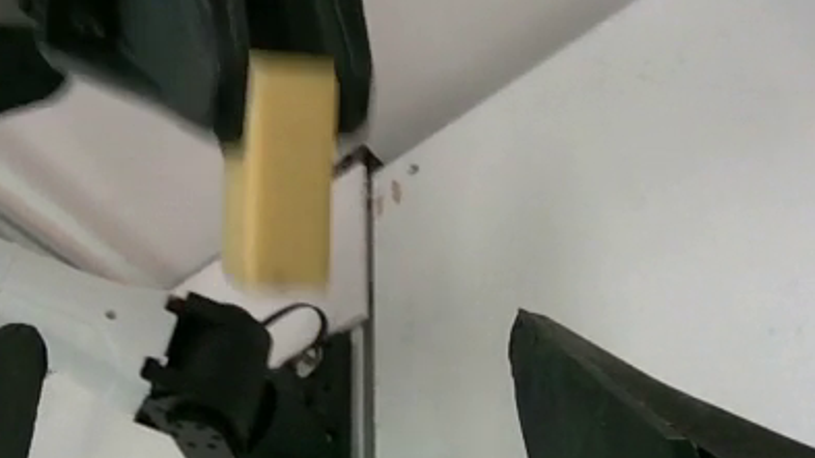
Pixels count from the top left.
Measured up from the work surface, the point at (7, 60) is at 12.9 inches.
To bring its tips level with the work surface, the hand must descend 11.0 inches.
